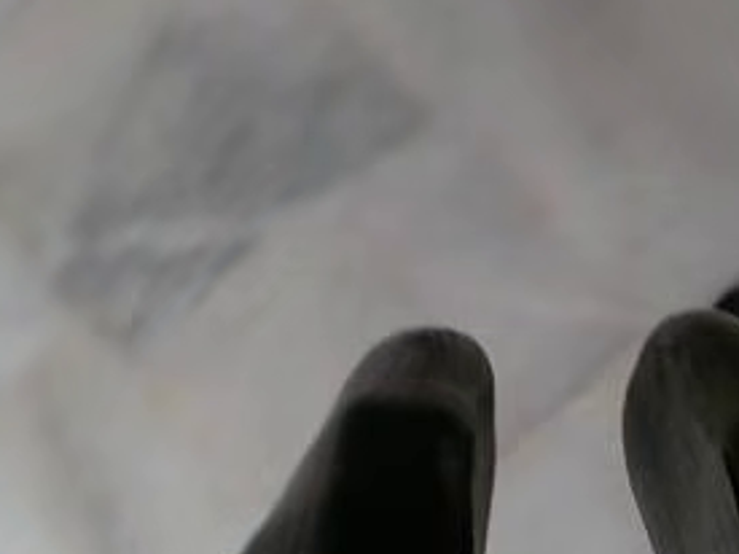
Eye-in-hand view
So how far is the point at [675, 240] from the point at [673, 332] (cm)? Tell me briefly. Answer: Measured point to point, the point at [675, 240] and the point at [673, 332] are 55.8 centimeters apart.
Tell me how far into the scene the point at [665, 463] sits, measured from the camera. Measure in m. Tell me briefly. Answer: The distance between the lens and the point at [665, 463] is 0.086 meters.
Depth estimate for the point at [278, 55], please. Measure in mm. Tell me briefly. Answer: The distance from the camera to the point at [278, 55] is 700 millimeters.
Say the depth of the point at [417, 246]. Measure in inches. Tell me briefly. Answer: From the lens, the point at [417, 246] is about 26.5 inches away.
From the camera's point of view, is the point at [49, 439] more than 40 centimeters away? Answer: Yes.
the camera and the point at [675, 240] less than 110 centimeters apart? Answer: Yes.
